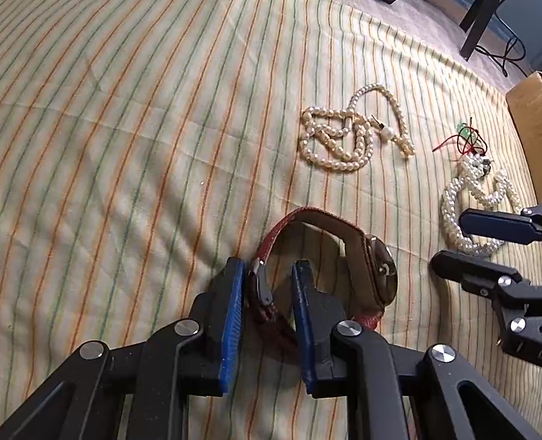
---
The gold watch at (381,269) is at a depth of 11.8 centimetres.
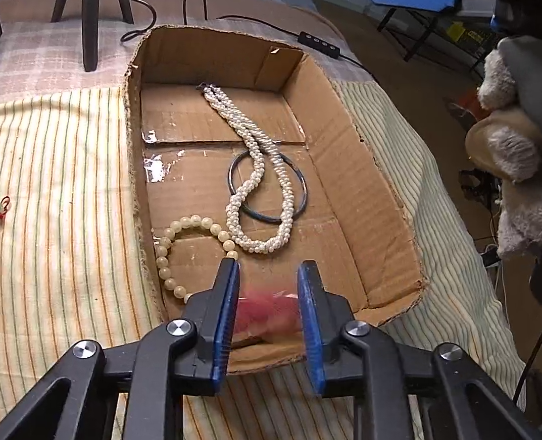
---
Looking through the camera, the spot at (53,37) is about 24.7 centimetres away.
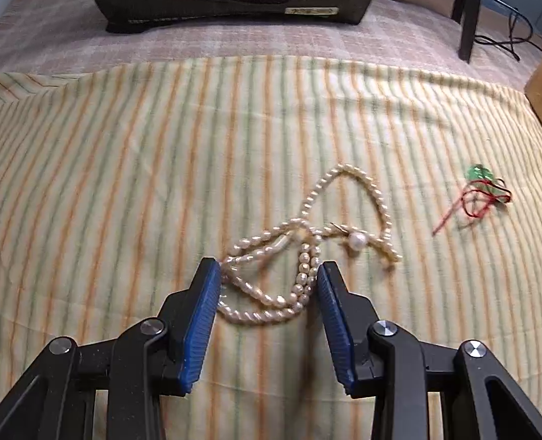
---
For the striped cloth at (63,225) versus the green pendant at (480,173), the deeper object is the green pendant.
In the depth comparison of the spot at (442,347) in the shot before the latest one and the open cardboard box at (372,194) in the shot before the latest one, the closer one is the spot at (442,347) in the shot before the latest one.
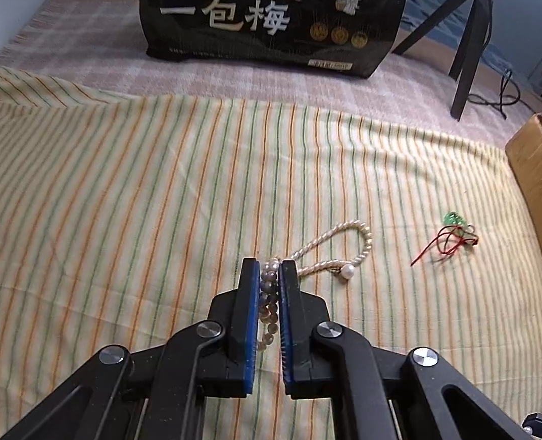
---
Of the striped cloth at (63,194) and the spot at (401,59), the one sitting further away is the spot at (401,59).
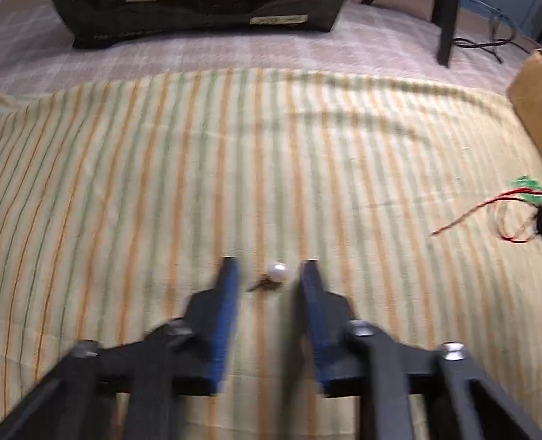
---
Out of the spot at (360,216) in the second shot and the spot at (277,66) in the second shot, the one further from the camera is the spot at (277,66) in the second shot.
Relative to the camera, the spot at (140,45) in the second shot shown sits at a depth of 19.6 centimetres.
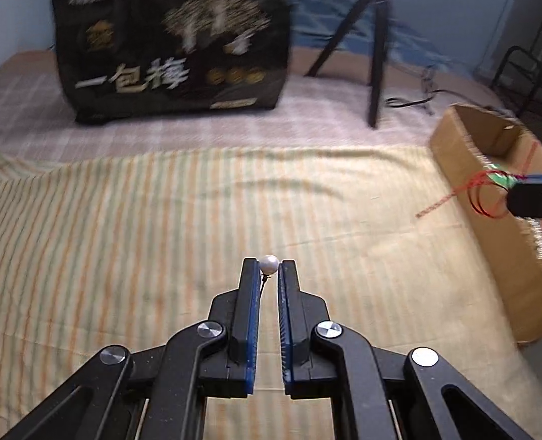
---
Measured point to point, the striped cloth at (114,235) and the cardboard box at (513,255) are 31.5 centimetres apart.
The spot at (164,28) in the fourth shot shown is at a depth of 21.8 centimetres.
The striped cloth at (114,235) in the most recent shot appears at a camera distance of 20.5 centimetres.
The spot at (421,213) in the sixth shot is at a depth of 26.7 centimetres.
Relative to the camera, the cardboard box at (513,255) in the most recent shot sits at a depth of 20.1 centimetres.
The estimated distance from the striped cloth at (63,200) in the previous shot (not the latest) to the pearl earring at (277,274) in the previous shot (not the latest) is 10.6 centimetres.
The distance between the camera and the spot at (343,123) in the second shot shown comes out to 25.8 centimetres.
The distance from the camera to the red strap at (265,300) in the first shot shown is 10.9 centimetres.
